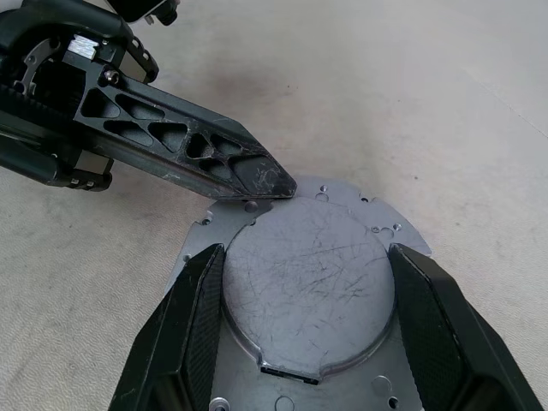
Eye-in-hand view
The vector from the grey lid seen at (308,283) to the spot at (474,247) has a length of 99 mm.
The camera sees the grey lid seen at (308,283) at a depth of 99 mm.
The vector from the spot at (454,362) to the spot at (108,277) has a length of 133 mm.
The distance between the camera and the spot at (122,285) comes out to 144 mm.
